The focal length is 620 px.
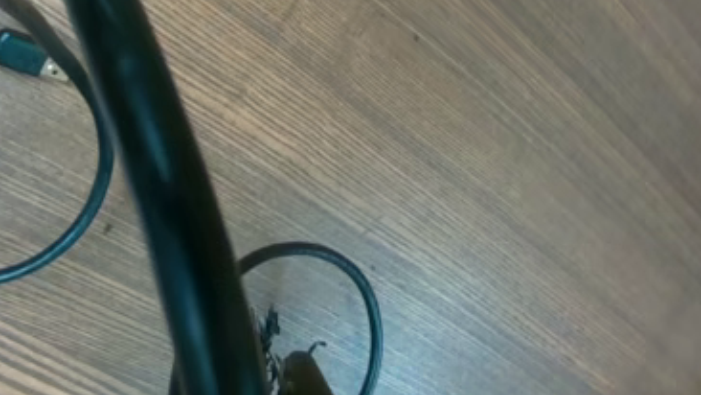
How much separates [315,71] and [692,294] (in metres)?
0.357

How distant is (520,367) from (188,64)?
283 millimetres

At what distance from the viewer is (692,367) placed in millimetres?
511

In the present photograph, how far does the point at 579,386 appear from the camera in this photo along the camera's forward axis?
0.447 meters

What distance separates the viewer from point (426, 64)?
344 mm

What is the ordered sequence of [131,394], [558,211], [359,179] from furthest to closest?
1. [558,211]
2. [359,179]
3. [131,394]

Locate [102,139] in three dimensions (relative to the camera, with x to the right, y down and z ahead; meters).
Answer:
(-0.109, -0.025, 0.261)

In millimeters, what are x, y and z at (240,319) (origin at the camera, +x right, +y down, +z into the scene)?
(-10, 11, 58)

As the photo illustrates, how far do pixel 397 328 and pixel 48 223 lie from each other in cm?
19.7

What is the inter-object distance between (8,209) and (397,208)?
0.644 ft

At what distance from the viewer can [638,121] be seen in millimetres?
441

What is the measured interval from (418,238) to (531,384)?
0.140m

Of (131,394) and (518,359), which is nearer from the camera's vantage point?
(131,394)

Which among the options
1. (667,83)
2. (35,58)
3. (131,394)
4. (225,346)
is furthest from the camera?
(667,83)

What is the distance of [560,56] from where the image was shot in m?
0.395

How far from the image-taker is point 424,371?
14.72 inches

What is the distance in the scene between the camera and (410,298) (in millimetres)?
361

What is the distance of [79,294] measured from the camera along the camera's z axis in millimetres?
266

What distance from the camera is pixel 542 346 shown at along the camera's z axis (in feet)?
1.386

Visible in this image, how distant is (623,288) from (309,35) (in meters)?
0.294

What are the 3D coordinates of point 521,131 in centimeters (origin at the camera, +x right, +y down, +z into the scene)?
(10.2, -4.0, 38.7)

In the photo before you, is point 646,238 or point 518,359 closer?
point 518,359
